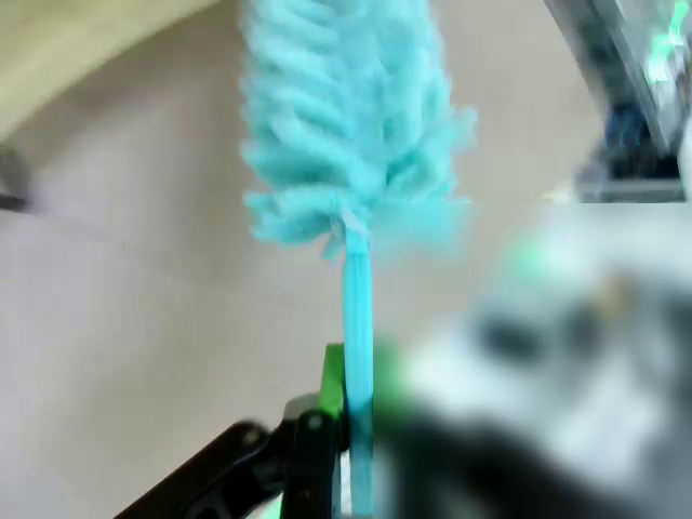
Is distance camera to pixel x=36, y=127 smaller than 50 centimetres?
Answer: Yes
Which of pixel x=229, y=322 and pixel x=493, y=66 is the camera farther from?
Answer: Pixel x=493, y=66
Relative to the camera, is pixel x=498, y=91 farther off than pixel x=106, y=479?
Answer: Yes
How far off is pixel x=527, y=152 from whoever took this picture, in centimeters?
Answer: 52.5 centimetres
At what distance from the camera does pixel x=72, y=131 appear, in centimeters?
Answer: 24.1 centimetres
